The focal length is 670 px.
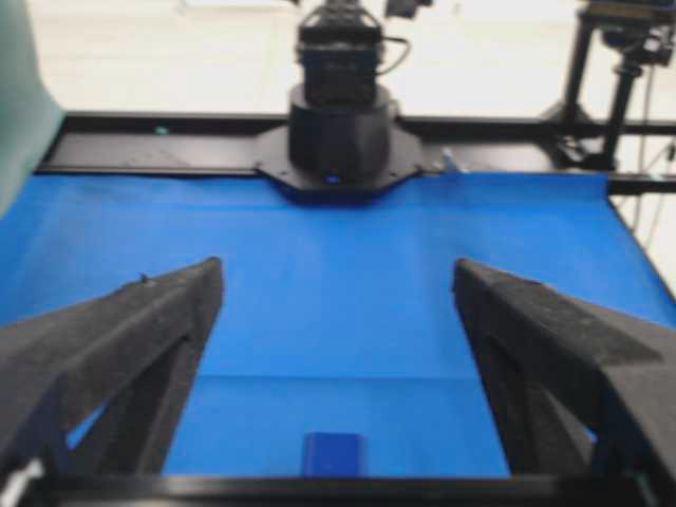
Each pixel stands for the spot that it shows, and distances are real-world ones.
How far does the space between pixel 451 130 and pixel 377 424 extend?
1.747ft

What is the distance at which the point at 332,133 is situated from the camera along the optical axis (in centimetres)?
73.7

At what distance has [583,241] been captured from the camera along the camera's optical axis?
2.291 ft

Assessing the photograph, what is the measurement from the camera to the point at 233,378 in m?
0.529

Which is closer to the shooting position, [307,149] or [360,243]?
[360,243]

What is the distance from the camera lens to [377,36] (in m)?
0.711

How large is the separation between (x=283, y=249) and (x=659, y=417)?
59.8cm

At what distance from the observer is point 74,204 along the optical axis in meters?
0.749

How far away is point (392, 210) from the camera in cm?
74.2

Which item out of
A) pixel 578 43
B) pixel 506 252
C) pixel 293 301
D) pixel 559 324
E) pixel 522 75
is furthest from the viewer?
pixel 522 75

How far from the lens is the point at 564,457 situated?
0.402ft

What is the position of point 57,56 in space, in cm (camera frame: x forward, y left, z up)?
(281.6, 112.9, 80.9)

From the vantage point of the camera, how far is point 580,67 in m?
0.873

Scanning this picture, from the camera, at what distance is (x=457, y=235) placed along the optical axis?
70.5 cm

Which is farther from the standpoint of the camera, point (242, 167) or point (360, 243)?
point (242, 167)

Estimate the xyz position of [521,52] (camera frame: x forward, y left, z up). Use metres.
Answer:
(2.901, -0.843, 0.851)

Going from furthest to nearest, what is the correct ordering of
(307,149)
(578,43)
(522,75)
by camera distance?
(522,75) > (578,43) > (307,149)

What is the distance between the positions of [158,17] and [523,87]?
182.9 cm

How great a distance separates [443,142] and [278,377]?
48.2 cm

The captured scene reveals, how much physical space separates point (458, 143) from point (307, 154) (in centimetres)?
24.1

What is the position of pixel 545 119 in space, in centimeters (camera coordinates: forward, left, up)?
(91.3, -29.8, 17.5)

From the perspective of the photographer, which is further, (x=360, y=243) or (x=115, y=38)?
(x=115, y=38)

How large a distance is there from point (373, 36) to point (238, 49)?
2342mm
